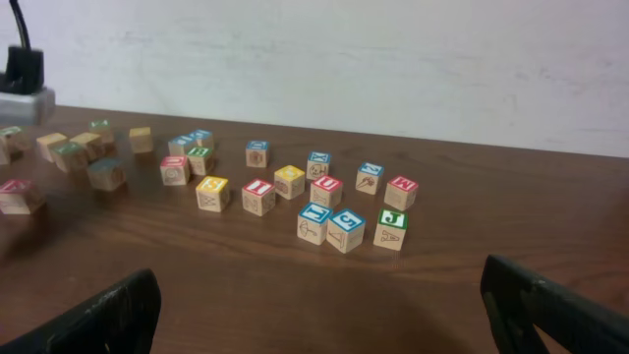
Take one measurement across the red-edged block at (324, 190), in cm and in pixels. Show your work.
Actual size ≈ 4.2 cm
Edge pixels: (311, 186), (341, 196)
Apparent size = √((341 − 311)² + (196 − 186)²) = 32 px
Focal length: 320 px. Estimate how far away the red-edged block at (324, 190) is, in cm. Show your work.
Distance = focal length × actual size / apparent size = 320 × 4.2 / 32 = 42.0 cm
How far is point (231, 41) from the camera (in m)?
0.56
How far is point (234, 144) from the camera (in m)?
0.55
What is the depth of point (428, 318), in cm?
28.0
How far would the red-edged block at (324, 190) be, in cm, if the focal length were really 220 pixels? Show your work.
Distance = focal length × actual size / apparent size = 220 × 4.2 / 32 = 28.9 cm
